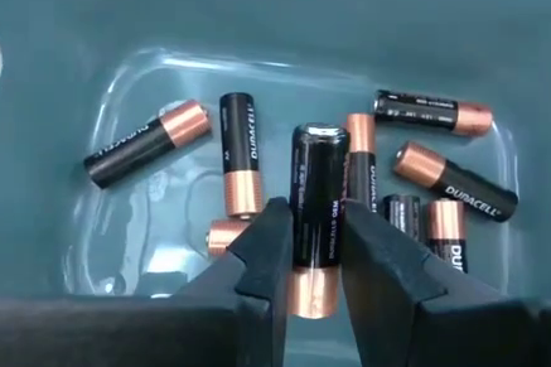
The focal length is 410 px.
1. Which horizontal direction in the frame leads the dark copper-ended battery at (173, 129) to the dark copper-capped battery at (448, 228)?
Right.
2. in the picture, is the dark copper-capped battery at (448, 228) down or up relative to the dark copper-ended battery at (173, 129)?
Down.
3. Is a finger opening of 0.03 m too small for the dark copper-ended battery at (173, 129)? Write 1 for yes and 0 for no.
0
